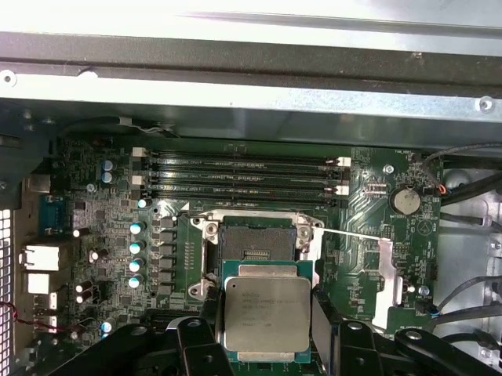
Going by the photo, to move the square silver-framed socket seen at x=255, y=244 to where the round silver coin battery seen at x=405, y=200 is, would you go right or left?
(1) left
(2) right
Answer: 2
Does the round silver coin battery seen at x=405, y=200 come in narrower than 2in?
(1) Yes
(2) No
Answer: 1
